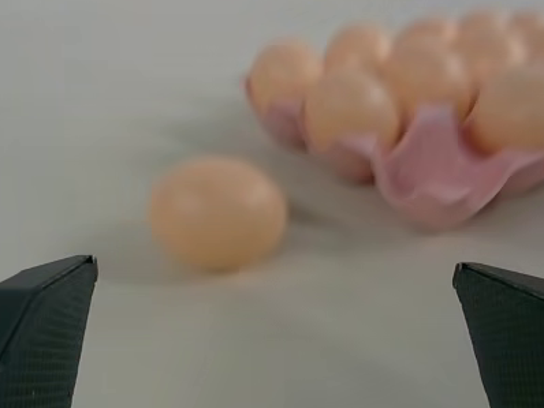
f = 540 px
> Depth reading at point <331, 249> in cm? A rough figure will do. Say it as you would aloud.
twenty-two centimetres
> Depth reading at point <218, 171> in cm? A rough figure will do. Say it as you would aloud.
nineteen centimetres
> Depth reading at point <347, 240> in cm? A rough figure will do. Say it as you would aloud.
twenty-three centimetres
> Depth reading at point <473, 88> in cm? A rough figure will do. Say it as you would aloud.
twenty-six centimetres
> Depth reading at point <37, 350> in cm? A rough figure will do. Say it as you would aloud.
seven centimetres
